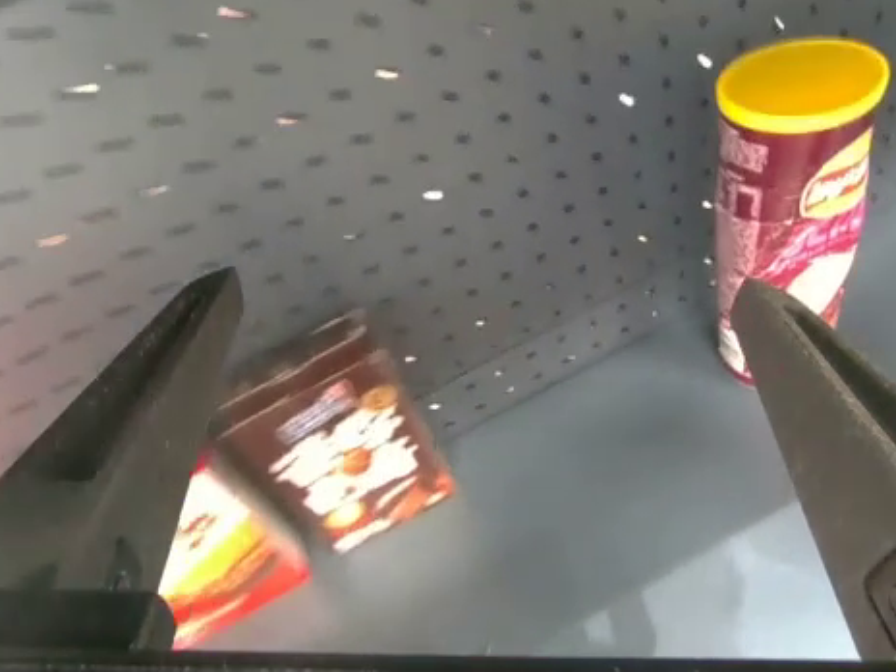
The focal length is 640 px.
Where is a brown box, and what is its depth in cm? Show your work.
Position in the image: (327, 439)
Edges: (254, 482), (409, 399)
Size in the image = √((409 − 254)² + (482 − 399)²) = 176 px
Physical size ≈ 10.1 cm
Distance from the camera = focal length × physical size ÷ size in the image = 640 × 10.1 ÷ 176 = 36.7 cm
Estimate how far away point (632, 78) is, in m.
0.359
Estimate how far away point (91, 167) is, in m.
0.282
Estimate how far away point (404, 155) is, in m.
0.339
